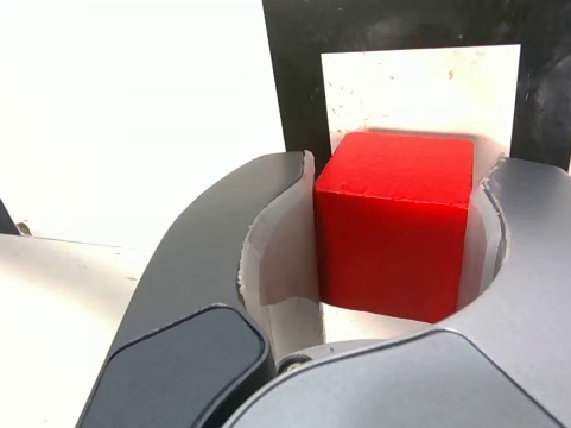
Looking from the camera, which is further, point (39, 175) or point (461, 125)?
point (39, 175)

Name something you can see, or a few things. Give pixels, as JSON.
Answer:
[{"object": "red cube", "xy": [393, 225]}]

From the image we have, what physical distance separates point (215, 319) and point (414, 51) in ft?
0.35

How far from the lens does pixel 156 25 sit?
0.552 ft

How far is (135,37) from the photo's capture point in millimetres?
174

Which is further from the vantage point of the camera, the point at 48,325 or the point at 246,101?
the point at 48,325

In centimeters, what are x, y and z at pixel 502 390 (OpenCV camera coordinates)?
(2.6, 2.1, 5.4)

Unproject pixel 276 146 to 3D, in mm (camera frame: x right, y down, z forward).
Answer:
(-3, -26, 178)

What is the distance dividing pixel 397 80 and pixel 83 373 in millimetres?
298

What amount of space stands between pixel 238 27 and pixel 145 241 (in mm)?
121

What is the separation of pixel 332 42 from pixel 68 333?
26.1 centimetres

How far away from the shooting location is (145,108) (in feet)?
0.62

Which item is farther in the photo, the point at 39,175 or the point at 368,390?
the point at 39,175

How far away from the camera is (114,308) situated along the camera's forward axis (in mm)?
275

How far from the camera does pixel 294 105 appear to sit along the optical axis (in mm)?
166

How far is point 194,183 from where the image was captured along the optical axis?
0.20 meters

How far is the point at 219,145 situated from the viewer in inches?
7.37

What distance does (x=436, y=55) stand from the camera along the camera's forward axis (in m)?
0.14
